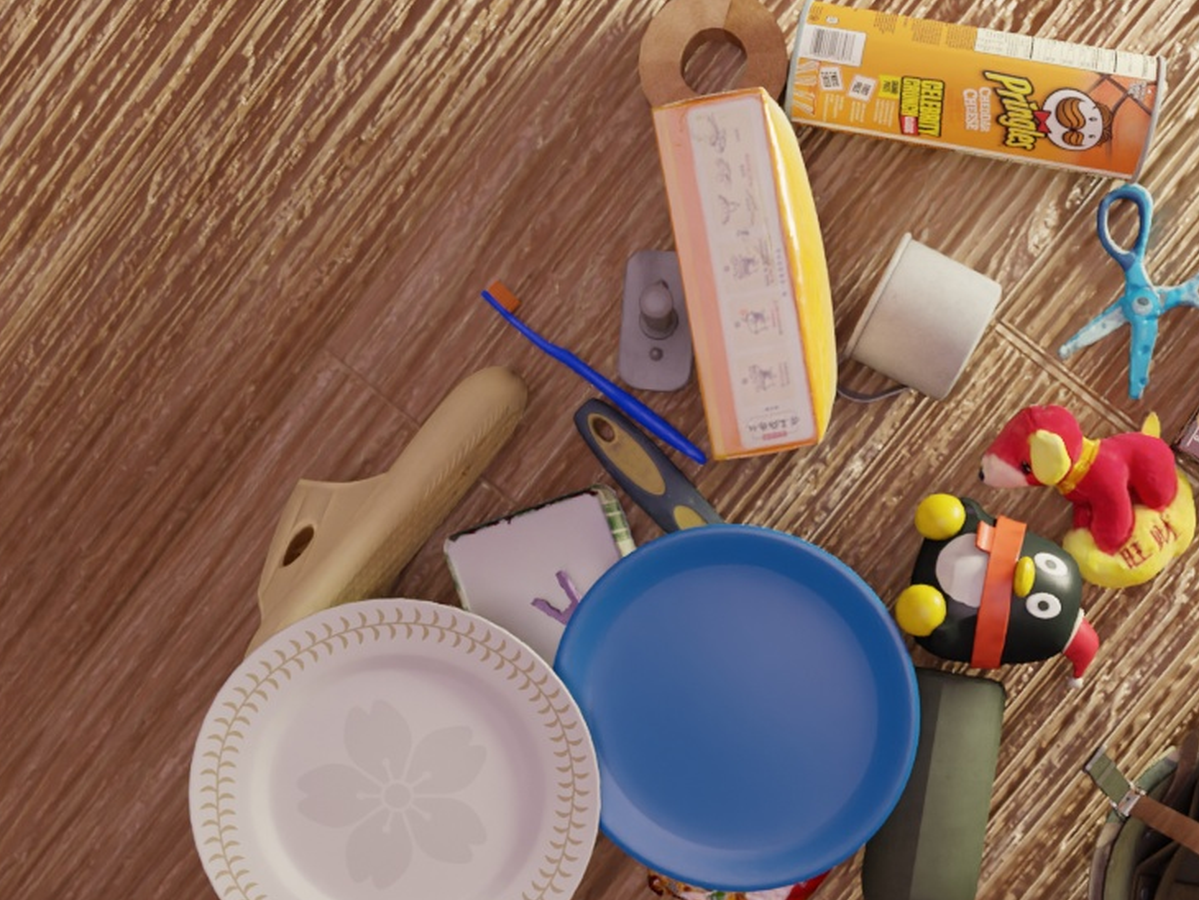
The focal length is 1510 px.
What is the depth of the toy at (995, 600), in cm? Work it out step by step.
Opposite edges: (897, 596), (1099, 647)
Real span: about 12.6 cm
Span in the image = sqrt((1099 - 897)^2 + (647 - 596)^2) = 208 px
Depth = focal length * real span / span in the image = 1510 * 12.6 / 208 = 91.5 cm
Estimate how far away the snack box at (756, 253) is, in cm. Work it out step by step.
Opposite edges: (723, 93), (784, 452)
Real span: about 21.3 cm
Span in the image = sqrt((784 - 723)^2 + (452 - 93)^2) = 364 px
Depth = focal length * real span / span in the image = 1510 * 21.3 / 364 = 88.4 cm
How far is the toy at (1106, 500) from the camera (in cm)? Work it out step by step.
Opposite edges: (983, 483), (1189, 483)
Real span: about 12.6 cm
Span in the image = 1189 - 983 = 206 px
Depth = focal length * real span / span in the image = 1510 * 12.6 / 206 = 92.4 cm
